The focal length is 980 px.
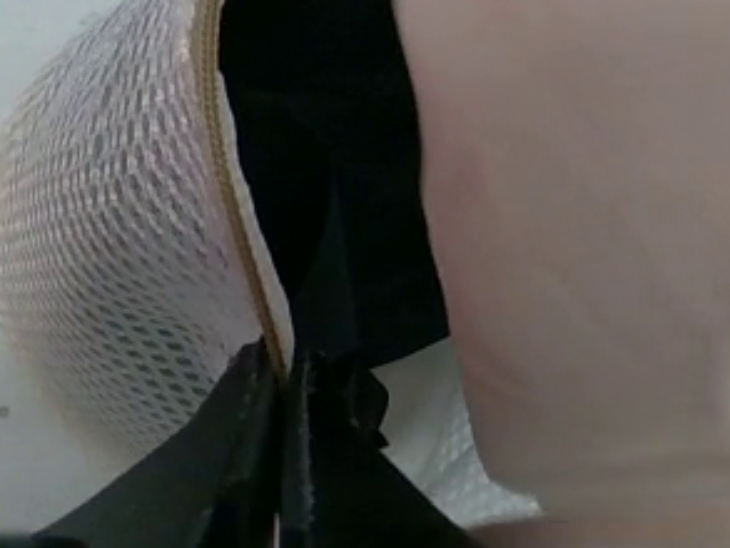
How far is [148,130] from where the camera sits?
0.478 ft

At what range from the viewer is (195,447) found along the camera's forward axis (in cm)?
10.2

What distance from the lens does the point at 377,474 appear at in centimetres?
9.5

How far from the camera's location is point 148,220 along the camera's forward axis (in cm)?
15.2

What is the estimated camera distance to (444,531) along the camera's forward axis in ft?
0.263

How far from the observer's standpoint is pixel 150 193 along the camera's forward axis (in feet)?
0.486

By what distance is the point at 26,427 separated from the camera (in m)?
0.257

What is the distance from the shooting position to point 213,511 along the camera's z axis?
3.33 inches

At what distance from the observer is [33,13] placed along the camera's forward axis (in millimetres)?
262
